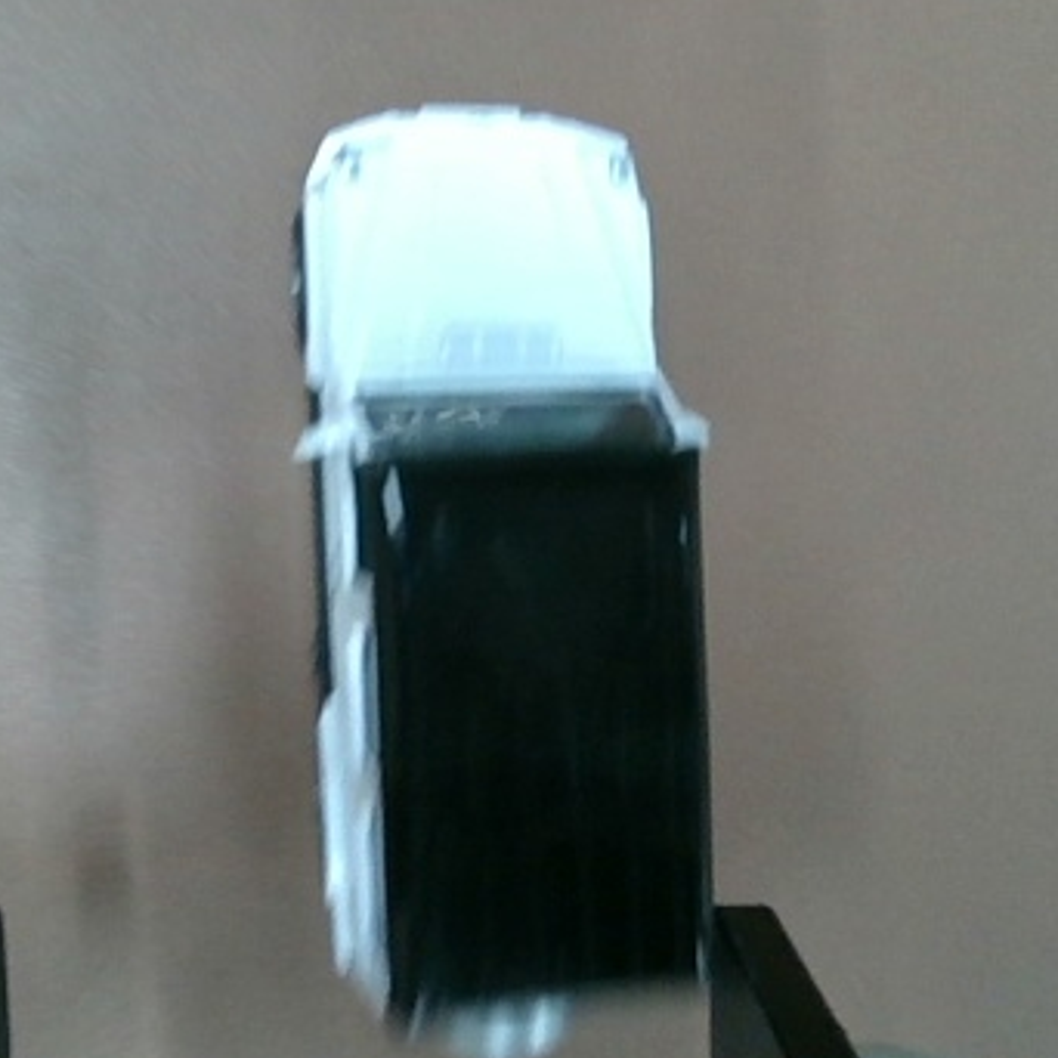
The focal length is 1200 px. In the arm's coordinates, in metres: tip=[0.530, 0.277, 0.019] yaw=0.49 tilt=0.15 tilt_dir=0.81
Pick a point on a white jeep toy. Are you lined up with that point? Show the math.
White jeep toy: at (505, 617)
Going straight down, the gripper lands at: (361, 927)
Error right in the picture ≈ 0.014 m
Error up in the picture ≈ 0.048 m
Picture right, in the arm's axes = (cos(yaw), sin(yaw)) = (cos(0.49), sin(0.49)) = (0.882, 0.471)
Picture up, in the arm's axes = (-sin(yaw), cos(yaw)) = (-0.471, 0.882)
Move = error right × picture right + error up × picture up = 0.014 × (0.882, 0.471) + 0.048 × (-0.471, 0.882) = (-0.010, 0.049) m
Goal = tip + move = (0.530, 0.277) + (-0.010, 0.049) = (0.520, 0.326) m
Distance to move = √((-0.010)² + 0.049²) = 0.050 m
Lined up (within 0.02 m)? 0.050 ≥ 0.02, so no
